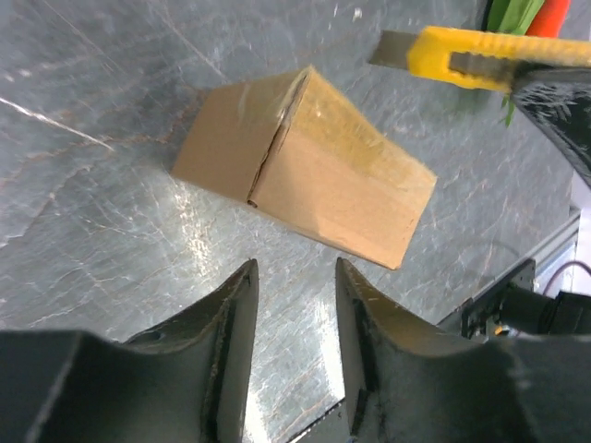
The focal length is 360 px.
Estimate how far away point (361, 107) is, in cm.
30.5
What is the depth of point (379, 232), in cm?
19.2
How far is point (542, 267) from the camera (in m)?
0.633
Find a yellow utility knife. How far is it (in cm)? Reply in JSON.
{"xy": [463, 57], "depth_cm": 14.8}
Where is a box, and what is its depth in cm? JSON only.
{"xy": [278, 143], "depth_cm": 14.6}
